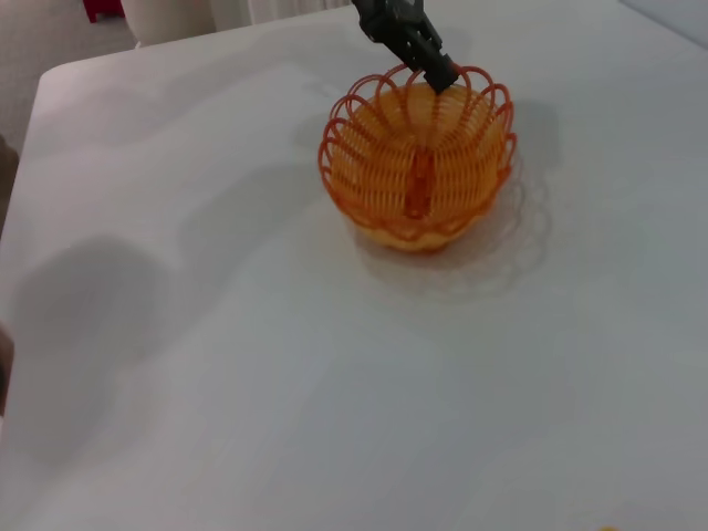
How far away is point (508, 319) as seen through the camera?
37.0 cm

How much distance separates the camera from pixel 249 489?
0.308m

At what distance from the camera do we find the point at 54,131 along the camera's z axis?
60.2 cm

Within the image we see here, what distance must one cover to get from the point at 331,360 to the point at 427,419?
6.5cm

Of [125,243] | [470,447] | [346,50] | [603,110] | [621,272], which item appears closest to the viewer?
[470,447]

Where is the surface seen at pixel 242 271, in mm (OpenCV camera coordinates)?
(-75, 3, 426)

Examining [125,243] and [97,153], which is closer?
[125,243]

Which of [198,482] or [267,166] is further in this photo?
[267,166]

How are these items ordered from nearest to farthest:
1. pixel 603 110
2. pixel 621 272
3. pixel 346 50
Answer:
pixel 621 272 → pixel 603 110 → pixel 346 50

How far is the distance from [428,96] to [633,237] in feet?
0.550

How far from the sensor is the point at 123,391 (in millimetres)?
361

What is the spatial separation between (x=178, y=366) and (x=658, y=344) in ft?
0.834

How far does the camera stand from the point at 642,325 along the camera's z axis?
35.6cm

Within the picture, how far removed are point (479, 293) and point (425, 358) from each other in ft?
0.190

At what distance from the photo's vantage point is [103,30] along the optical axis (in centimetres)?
268.7

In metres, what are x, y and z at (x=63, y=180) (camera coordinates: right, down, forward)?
(-0.235, -0.068, 0.535)

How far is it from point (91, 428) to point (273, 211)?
0.191 meters

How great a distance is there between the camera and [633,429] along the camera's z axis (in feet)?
1.018

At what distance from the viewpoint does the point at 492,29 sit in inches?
26.26

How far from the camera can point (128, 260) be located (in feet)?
1.467

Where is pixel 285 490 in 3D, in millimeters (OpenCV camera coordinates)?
(-34, 102, 305)

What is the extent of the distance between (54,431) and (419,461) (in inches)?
7.37

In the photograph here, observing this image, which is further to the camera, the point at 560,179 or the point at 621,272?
the point at 560,179
